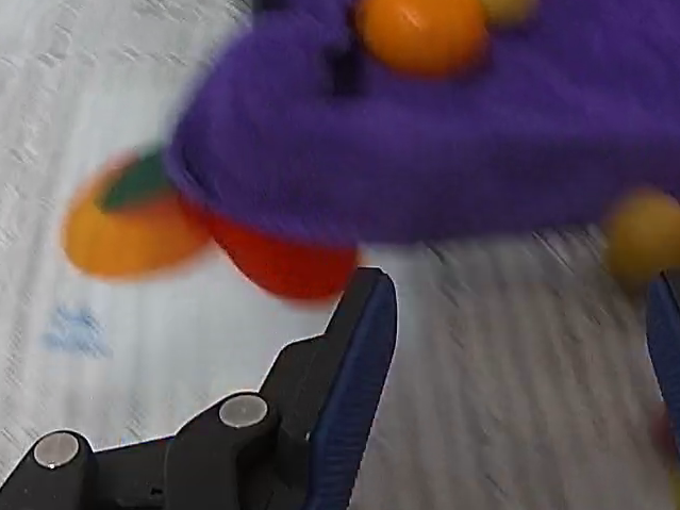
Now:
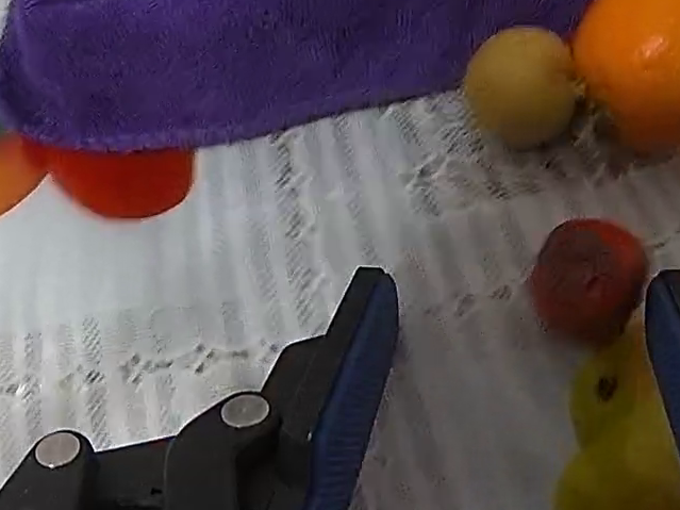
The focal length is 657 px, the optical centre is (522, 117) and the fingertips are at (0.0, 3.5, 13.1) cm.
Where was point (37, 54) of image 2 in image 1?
[238, 137]
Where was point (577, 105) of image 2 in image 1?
out of view
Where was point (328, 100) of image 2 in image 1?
[483, 224]
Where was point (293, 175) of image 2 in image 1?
[451, 284]
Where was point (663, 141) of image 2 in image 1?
out of view
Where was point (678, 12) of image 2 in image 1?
out of view
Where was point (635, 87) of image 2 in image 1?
out of view
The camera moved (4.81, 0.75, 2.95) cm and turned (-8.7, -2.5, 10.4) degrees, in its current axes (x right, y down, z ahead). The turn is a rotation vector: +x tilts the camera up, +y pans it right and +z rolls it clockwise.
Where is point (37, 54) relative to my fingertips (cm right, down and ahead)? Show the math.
Match in image 1: (238, 137)
Lens distortion: too large to triangulate
Depth by eye ≈ 11.6 cm
Right of the camera ≈ -10.8 cm
Down from the camera ≈ -1.4 cm
From the fingertips = (right, down, depth) − fingertips = (-10.8, -1.4, 11.6) − (0.0, 3.5, 13.1) = (-10.8, -4.9, -1.5) cm
Is that point where the fingertips would close? no
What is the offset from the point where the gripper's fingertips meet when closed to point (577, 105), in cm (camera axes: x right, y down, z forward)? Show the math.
Match in image 1: out of view, so can't triangulate
Depth by eye ≈ 15.2 cm
Right of the camera = (x − centre x) × depth / focal length = (577 − 522) × 15.2 / 657 = 1.3 cm
Down from the camera = (y − centre y) × depth / focal length = (105 − 117) × 15.2 / 657 = -0.3 cm
From the fingertips = (right, down, depth) − fingertips = (1.3, -0.3, 15.2) − (0.0, 3.5, 13.1) = (1.3, -3.8, 2.1) cm
Is that point where the fingertips would close? no
